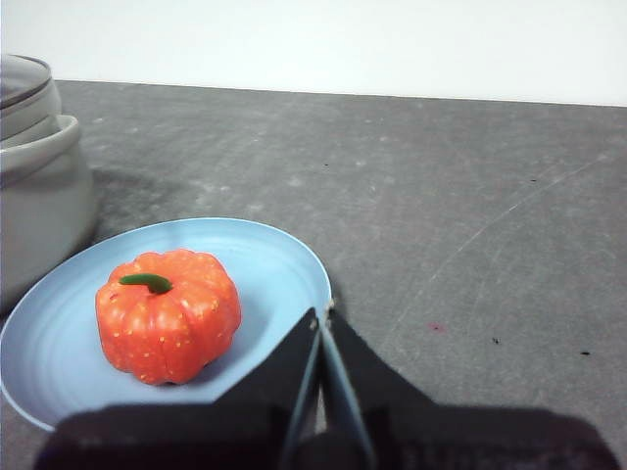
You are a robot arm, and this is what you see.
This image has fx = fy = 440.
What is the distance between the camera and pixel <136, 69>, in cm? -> 82
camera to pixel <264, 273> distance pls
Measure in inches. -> 13
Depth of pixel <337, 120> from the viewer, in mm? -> 638
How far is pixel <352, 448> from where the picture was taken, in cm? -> 8
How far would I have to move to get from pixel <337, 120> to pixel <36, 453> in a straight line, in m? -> 0.52
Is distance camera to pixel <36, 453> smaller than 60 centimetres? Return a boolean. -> true
